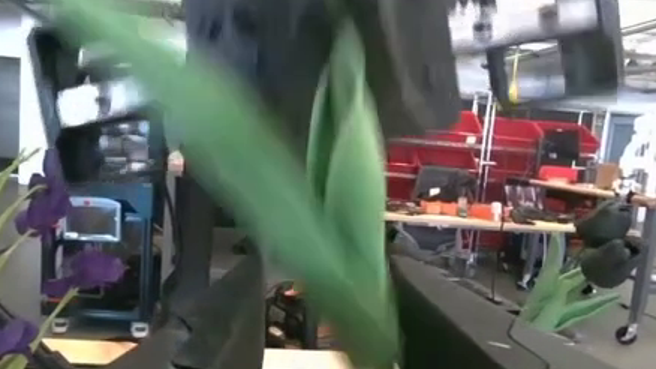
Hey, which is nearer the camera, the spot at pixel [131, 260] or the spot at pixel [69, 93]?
the spot at pixel [69, 93]
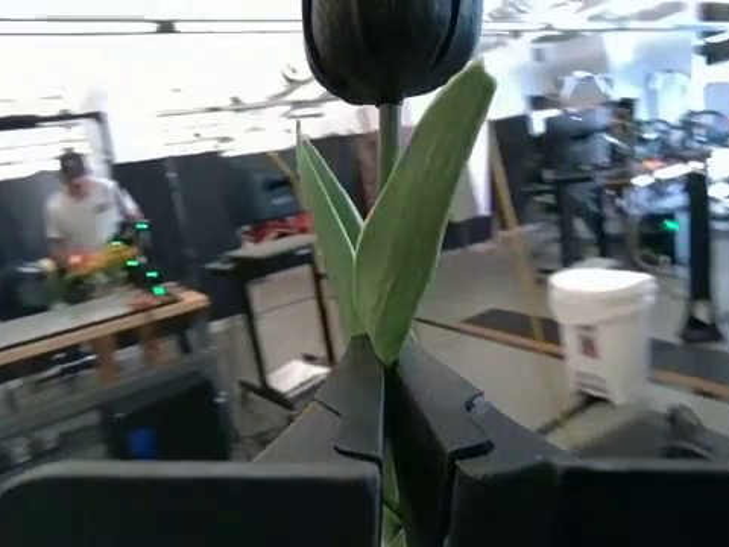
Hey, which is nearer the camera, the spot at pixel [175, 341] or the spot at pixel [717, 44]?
the spot at pixel [175, 341]
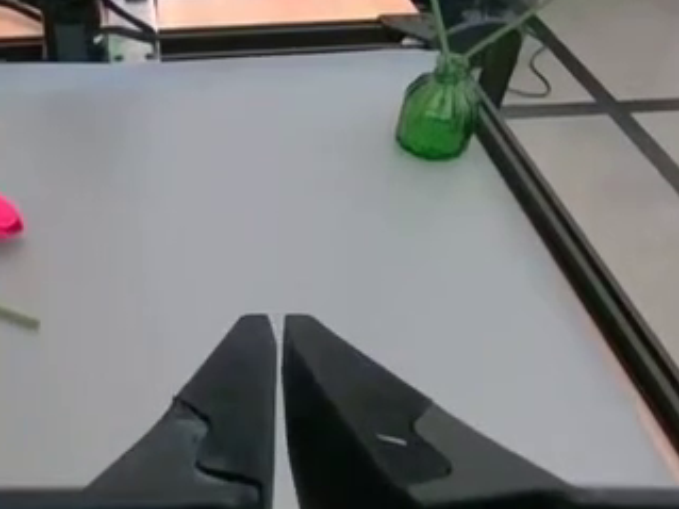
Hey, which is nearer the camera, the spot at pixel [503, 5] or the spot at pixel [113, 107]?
the spot at pixel [113, 107]
